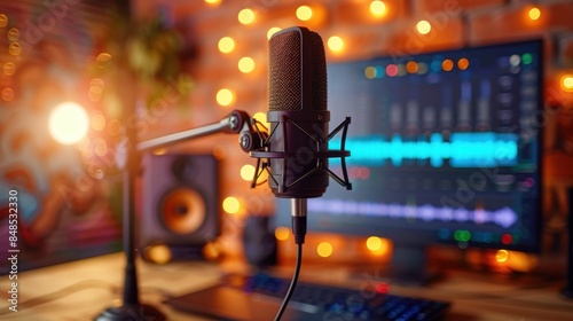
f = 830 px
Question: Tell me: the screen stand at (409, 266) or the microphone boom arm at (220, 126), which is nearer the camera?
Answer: The microphone boom arm is nearer the lens.

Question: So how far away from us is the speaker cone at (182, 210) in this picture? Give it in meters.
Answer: It's roughly 1.72 m from the lens.

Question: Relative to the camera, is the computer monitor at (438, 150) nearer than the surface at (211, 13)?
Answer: Yes.

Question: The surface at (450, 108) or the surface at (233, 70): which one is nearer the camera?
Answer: It looks like the surface at (450, 108) is nearer.

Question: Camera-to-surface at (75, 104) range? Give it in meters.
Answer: I'd estimate 1.83 m.

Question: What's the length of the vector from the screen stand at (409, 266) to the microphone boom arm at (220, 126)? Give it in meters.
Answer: I'd say 0.52 m.

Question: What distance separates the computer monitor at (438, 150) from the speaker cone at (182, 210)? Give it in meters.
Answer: The distance is about 0.56 m.

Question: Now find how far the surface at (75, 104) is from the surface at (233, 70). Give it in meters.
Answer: It's about 0.35 m.

